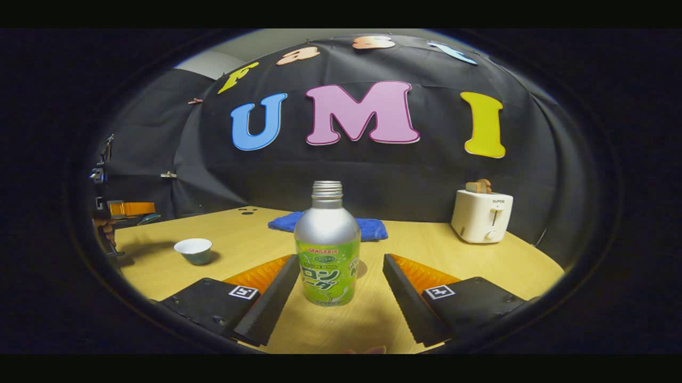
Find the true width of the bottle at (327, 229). Probably around 6.5 cm.
